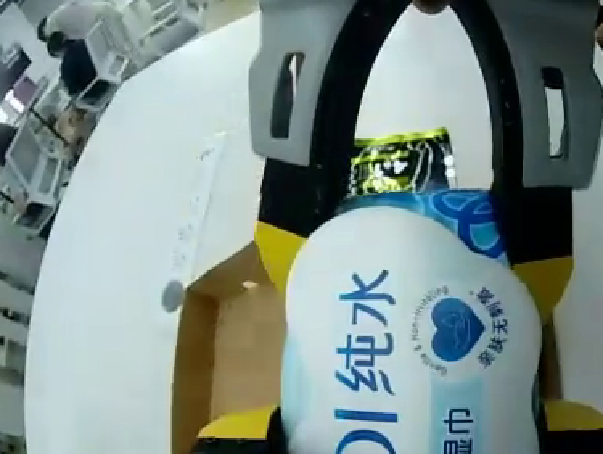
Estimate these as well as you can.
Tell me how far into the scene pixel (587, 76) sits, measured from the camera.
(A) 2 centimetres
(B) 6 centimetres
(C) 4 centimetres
B
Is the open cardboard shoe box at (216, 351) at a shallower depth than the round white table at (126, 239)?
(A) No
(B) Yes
B
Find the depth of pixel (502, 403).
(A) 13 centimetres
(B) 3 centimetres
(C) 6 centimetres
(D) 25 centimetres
C
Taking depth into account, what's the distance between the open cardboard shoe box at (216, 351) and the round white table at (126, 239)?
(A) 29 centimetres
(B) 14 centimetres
A
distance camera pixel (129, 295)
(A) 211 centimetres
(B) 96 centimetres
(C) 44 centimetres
C
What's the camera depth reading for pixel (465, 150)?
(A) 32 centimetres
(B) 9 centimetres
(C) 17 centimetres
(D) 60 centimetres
A
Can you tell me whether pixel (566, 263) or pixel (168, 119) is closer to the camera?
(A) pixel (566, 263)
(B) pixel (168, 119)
A
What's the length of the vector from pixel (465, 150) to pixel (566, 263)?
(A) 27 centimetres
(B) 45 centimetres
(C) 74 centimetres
A
